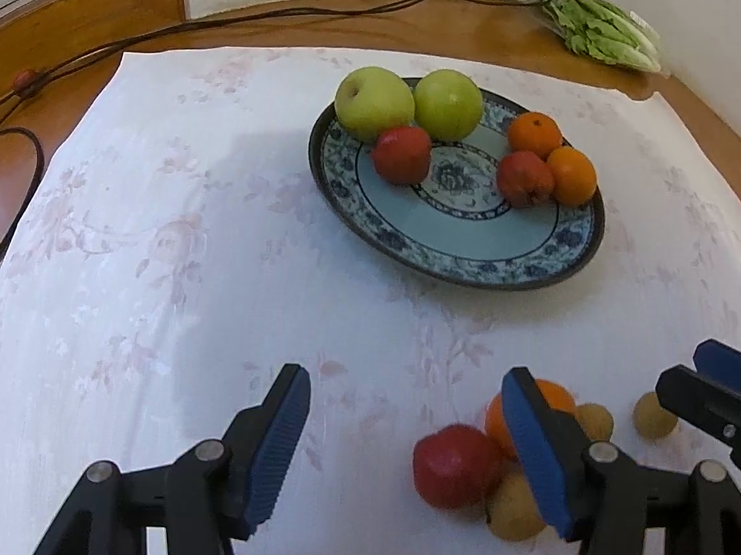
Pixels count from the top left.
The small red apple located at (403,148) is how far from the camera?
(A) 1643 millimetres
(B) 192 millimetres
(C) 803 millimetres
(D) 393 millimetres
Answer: B
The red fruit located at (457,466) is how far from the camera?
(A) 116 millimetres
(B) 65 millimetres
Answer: A
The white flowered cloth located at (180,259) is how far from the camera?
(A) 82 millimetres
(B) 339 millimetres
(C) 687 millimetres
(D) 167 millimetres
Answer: D
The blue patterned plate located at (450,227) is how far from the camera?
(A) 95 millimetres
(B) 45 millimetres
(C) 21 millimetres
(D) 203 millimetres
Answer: D
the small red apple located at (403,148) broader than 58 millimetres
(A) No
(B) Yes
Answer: A
